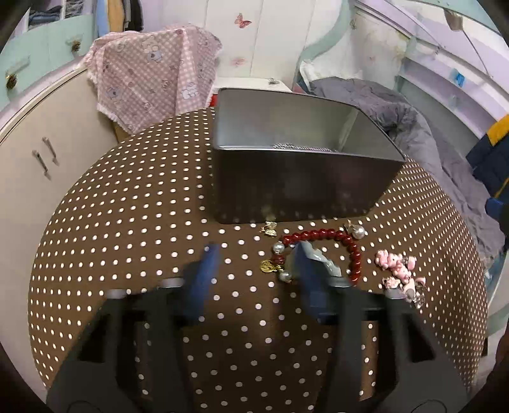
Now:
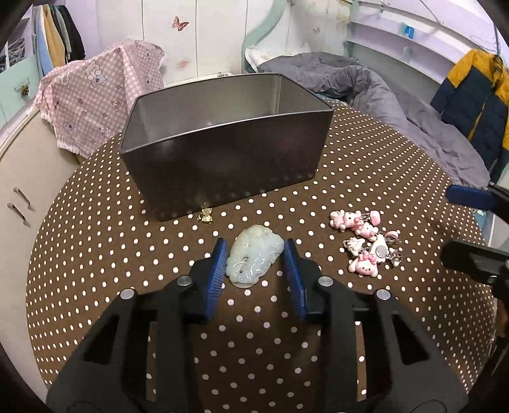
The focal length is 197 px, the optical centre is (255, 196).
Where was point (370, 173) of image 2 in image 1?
[411, 220]
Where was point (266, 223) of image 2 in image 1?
[324, 249]
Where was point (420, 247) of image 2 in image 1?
[437, 296]
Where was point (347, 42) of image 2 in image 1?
[399, 77]
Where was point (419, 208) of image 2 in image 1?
[444, 261]
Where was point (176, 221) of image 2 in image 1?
[237, 227]
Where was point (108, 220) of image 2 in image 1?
[158, 206]
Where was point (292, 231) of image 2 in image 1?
[344, 261]
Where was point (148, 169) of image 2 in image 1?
[237, 173]
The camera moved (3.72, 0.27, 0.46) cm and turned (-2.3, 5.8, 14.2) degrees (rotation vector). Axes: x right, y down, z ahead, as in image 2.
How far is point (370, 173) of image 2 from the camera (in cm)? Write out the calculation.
Same point in image 1: (411, 220)
Lens distortion: too large to triangulate
Estimated depth ≈ 18.0 cm
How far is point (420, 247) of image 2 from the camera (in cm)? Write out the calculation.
Same point in image 1: (437, 296)
Lens distortion: too large to triangulate
Estimated depth ≈ 12.4 cm
